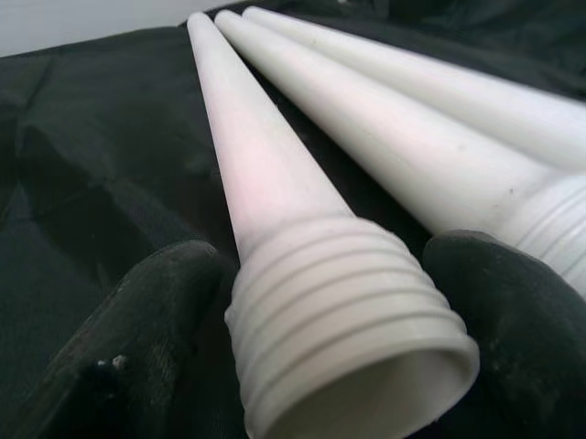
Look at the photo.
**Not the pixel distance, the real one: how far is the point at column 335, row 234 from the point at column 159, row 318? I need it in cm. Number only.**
3.4

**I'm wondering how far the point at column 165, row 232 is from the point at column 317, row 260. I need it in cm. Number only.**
9.4

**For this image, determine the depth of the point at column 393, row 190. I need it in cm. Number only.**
12.7

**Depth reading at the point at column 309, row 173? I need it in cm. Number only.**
10.5

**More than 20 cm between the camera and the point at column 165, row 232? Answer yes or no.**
no

